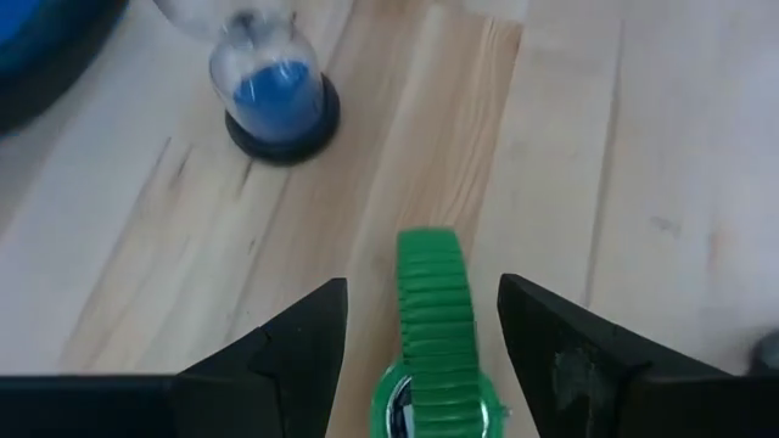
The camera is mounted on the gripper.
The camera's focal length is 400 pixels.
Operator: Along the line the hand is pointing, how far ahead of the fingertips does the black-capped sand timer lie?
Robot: 4.6 cm
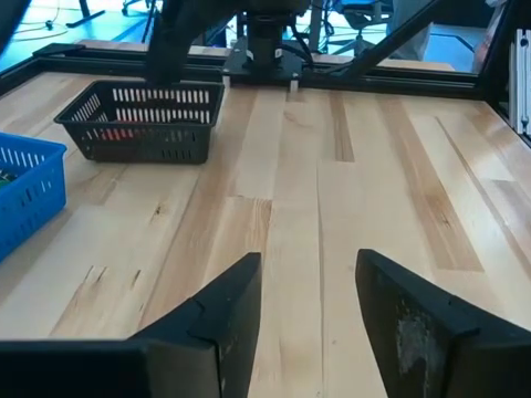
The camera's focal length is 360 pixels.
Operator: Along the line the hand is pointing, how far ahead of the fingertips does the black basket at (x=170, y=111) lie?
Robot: 35.3 cm
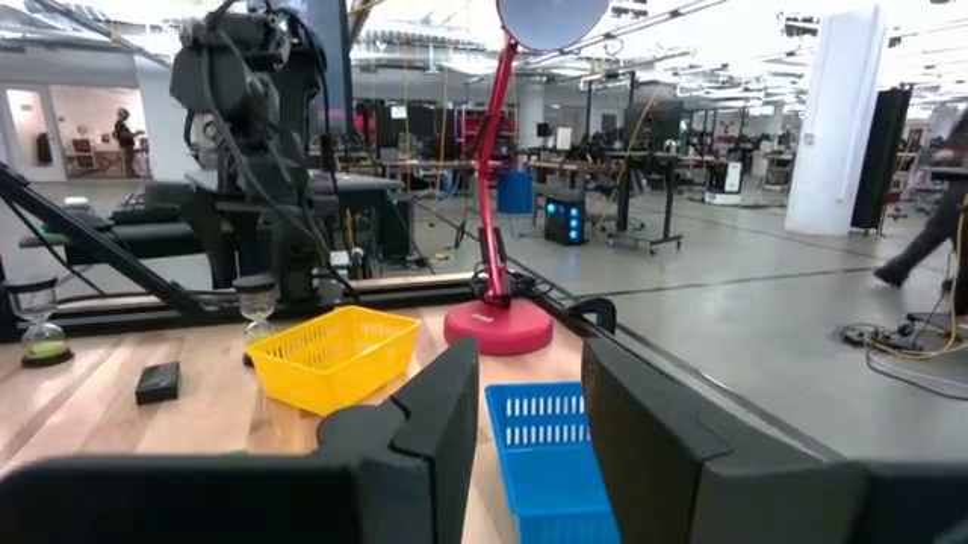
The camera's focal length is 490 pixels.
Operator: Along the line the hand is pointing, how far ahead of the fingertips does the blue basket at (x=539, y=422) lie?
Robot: 25.3 cm
